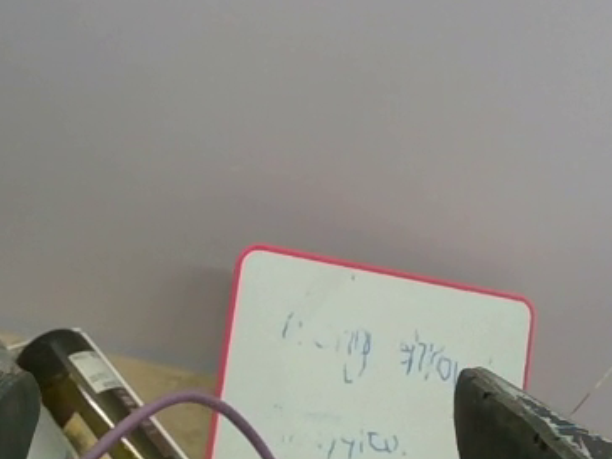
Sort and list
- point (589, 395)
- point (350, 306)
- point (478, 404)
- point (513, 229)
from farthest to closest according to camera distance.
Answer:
point (589, 395), point (513, 229), point (350, 306), point (478, 404)

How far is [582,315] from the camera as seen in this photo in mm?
1059

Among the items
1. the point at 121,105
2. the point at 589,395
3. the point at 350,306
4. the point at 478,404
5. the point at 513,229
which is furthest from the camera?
the point at 589,395

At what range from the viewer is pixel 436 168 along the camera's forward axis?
86.7 centimetres

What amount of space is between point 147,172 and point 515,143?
431 mm

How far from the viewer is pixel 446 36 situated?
0.777 meters

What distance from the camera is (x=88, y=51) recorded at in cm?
70.7

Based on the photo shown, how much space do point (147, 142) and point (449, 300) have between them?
40.6 cm

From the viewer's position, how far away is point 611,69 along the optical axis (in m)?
0.841

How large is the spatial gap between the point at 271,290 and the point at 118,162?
215 millimetres

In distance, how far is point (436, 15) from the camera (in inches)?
30.06

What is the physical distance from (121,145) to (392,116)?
0.298m

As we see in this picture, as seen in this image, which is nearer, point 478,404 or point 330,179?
point 478,404

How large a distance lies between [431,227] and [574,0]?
300mm

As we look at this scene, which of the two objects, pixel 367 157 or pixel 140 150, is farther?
pixel 367 157

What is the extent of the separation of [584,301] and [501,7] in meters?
0.472

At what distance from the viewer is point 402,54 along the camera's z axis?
77.9 centimetres

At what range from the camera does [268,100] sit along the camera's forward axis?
2.539 ft

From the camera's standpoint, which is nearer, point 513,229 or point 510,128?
point 510,128

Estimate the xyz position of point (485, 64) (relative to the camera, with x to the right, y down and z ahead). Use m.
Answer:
(0.194, -0.179, 0.804)

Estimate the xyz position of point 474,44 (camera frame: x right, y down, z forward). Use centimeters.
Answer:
(18.0, -19.7, 79.1)

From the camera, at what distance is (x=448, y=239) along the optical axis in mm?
929

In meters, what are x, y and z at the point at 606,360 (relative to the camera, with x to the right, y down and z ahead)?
(0.464, 0.204, 1.125)
